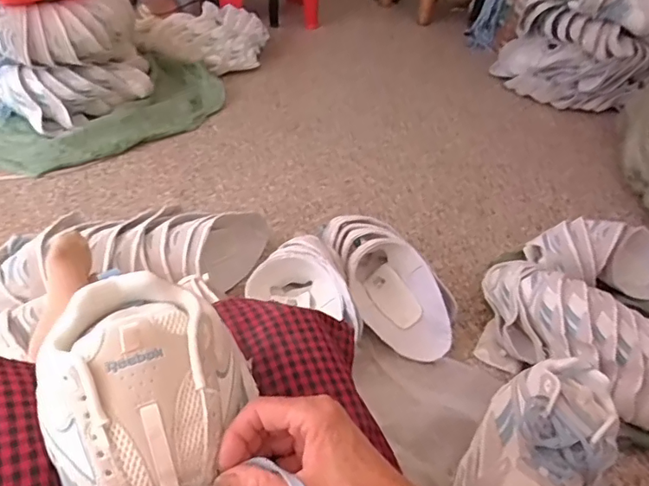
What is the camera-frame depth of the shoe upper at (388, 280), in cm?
99.0
